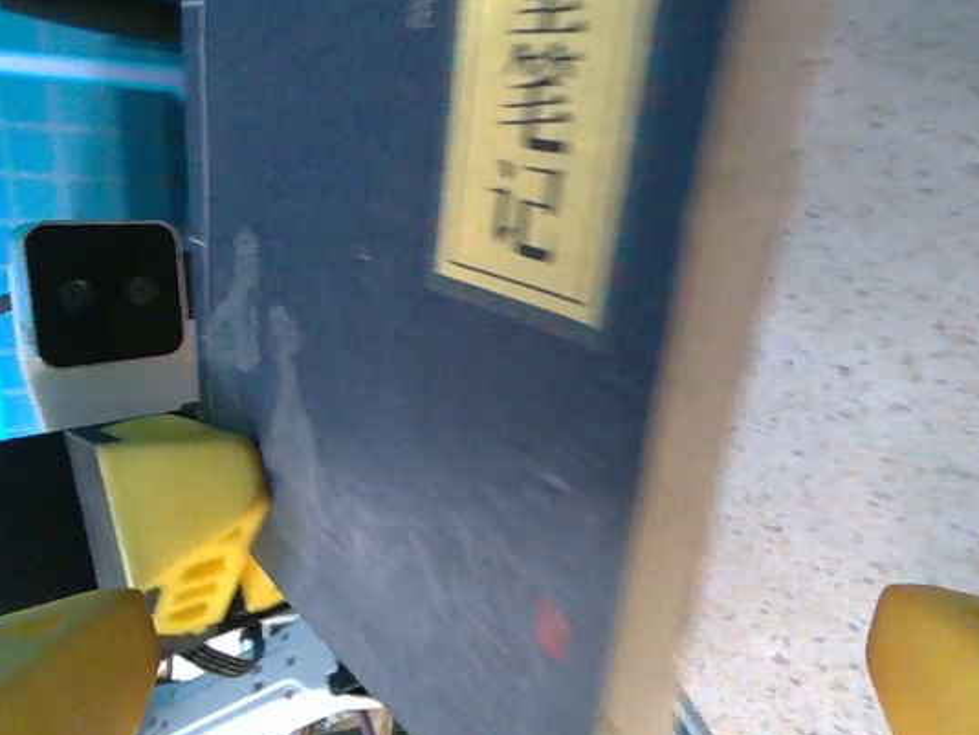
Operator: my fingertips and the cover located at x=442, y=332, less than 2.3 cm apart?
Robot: No
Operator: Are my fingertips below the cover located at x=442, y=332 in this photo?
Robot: Yes
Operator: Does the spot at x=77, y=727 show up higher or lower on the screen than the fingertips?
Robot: Lower
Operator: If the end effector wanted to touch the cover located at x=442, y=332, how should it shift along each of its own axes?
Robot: Left: 0.9 cm, then up: 3.1 cm, then forward: 2.3 cm
